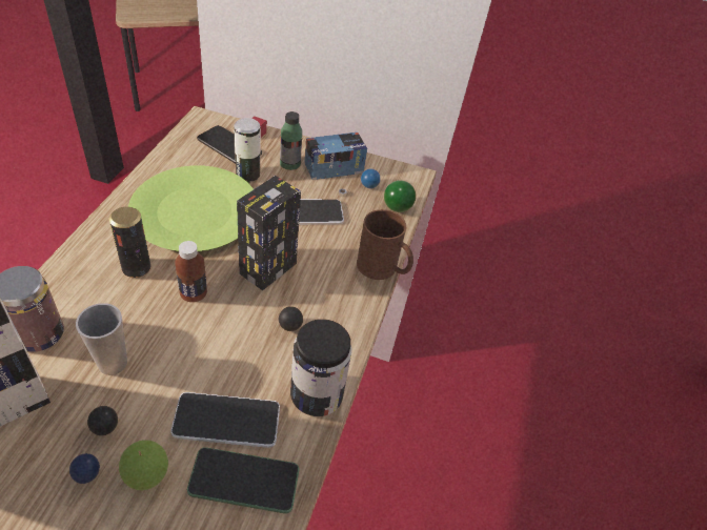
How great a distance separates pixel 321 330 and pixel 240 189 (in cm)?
50.7

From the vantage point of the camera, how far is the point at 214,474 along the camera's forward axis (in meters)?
0.828

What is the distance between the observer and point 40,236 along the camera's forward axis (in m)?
2.270

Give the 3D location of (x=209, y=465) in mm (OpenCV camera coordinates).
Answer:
(-205, 287, 836)

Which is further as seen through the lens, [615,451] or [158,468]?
[615,451]

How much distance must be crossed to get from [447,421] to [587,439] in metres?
0.445

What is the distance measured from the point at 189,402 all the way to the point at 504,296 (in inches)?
65.53

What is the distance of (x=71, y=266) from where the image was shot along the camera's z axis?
1064 mm

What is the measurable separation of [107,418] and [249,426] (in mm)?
206

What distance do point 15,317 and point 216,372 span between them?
0.316 m

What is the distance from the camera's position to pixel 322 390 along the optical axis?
2.815ft

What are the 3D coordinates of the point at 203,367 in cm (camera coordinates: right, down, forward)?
(-24.5, 16.7, 95.3)

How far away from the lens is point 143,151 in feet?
8.857

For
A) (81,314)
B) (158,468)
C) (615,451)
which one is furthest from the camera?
(615,451)

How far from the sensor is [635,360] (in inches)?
86.62

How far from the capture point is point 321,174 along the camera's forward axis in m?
1.306

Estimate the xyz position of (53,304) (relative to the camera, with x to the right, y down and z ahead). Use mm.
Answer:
(-477, 63, 910)

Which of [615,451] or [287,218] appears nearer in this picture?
[287,218]

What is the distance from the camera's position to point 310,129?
1497mm

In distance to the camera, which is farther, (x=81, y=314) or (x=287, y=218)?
(x=287, y=218)

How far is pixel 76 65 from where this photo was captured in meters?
2.117

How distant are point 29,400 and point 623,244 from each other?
7.946 ft

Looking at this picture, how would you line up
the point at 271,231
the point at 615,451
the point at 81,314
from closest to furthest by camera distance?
the point at 81,314 < the point at 271,231 < the point at 615,451
